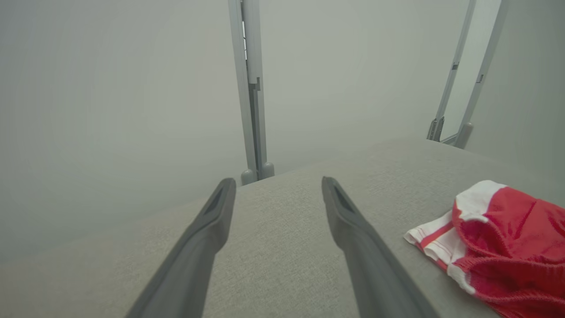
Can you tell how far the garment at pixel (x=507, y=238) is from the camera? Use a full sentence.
The range from the camera to the garment at pixel (x=507, y=238) is 20.1 centimetres.

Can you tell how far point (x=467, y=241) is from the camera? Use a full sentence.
The range from the camera to point (x=467, y=241) is 20.8 centimetres.

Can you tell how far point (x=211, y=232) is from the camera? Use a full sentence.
The range from the camera to point (x=211, y=232) is 7.5 centimetres.

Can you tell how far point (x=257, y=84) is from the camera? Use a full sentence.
The range from the camera to point (x=257, y=84) is 59.4 centimetres.

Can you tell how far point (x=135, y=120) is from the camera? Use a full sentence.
The range from the camera to point (x=135, y=120) is 47.7 centimetres.

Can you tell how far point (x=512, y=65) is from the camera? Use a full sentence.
The range from the camera to point (x=512, y=65) is 79.1 centimetres.

